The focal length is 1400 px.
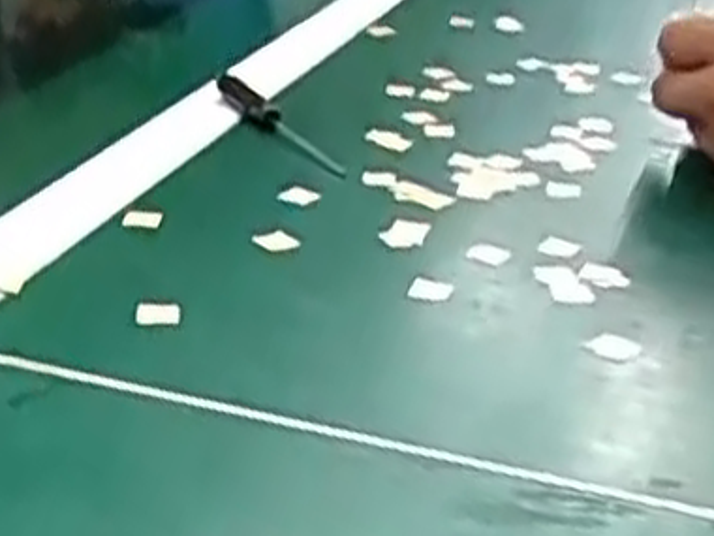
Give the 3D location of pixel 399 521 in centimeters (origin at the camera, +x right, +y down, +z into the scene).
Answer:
(1.2, 7.4, 40.5)

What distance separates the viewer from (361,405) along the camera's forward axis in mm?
460

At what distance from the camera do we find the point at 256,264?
56.9 centimetres

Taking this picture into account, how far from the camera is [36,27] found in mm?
1845

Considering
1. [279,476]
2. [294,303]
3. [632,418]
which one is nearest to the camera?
[279,476]

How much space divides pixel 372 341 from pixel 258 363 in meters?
0.045

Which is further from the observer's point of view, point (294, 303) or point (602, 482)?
point (294, 303)

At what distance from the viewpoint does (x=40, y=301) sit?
20.76 inches

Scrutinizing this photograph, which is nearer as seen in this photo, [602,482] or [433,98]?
[602,482]

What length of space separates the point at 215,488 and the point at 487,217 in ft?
0.844

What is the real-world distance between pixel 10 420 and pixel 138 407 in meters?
0.042

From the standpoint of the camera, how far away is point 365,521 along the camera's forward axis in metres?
0.402

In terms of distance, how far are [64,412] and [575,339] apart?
0.196 m

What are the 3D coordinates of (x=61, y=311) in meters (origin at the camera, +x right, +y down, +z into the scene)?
(-0.112, 0.016, 0.521)

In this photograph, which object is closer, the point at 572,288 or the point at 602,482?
the point at 602,482

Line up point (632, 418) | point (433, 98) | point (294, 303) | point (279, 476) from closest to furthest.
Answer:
point (279, 476), point (632, 418), point (294, 303), point (433, 98)

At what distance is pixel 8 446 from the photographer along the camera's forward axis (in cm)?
42.9

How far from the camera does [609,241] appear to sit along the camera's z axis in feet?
2.049

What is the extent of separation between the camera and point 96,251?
570 millimetres

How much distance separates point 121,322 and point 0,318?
0.146 feet

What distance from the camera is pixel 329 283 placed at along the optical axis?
21.91 inches

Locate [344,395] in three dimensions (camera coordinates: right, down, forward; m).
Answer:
(-0.004, 0.042, 0.463)

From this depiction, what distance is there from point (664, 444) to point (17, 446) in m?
0.207
